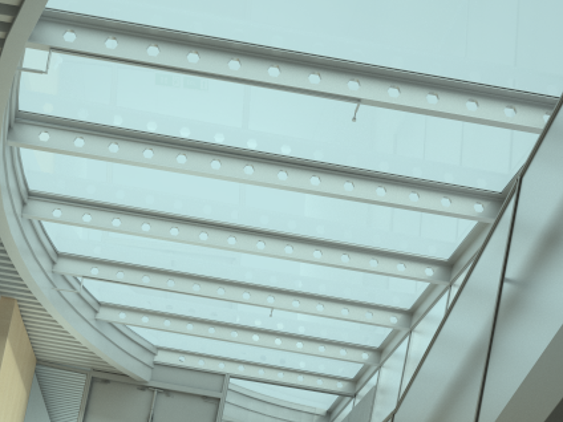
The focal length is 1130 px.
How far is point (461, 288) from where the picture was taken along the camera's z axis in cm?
443

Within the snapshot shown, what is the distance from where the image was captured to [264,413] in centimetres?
1692

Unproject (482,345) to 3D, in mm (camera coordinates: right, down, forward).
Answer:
(671, 428, 3870)

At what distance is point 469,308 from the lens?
166 inches

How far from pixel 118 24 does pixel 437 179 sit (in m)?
3.25

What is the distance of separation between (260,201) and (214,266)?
2022 mm

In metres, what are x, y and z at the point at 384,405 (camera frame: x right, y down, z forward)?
(1.33, 2.35, 14.54)

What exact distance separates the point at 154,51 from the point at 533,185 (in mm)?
5931

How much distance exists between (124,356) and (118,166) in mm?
5417

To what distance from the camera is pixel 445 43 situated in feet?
29.0

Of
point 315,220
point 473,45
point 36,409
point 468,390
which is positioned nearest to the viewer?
point 468,390

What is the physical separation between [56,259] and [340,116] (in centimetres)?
506

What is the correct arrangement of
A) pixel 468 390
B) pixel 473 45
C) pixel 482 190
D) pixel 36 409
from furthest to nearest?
pixel 36 409 > pixel 482 190 > pixel 473 45 > pixel 468 390

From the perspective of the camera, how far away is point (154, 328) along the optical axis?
1542 centimetres

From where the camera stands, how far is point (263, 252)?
12320 mm

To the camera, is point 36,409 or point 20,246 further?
point 36,409

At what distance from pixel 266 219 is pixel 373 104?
10.1 ft

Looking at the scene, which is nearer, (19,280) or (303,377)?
(19,280)

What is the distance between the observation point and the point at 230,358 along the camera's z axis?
17.1m

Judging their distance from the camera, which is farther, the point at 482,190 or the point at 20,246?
the point at 20,246

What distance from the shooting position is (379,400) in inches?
592

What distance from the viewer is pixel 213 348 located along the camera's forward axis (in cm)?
1671

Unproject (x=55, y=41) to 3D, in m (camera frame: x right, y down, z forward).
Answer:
(-1.65, -1.15, 9.07)
